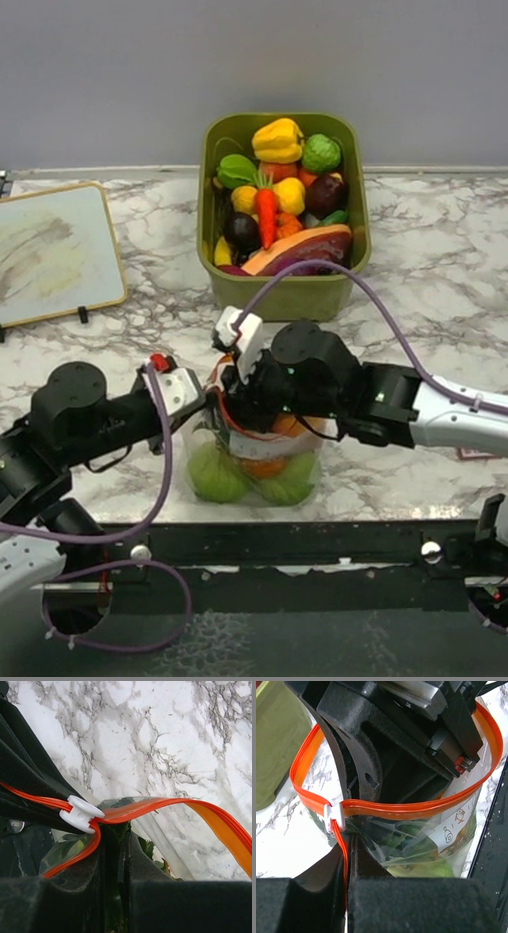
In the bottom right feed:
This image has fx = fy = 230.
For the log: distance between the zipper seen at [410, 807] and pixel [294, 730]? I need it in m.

0.335 m

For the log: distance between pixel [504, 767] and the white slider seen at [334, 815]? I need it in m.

0.362 m

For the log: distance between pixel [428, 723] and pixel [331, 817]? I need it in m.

0.066 m

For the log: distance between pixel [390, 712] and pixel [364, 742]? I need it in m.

0.014 m

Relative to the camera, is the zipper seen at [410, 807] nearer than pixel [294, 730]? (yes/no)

yes

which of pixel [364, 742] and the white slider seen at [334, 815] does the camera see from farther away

the white slider seen at [334, 815]

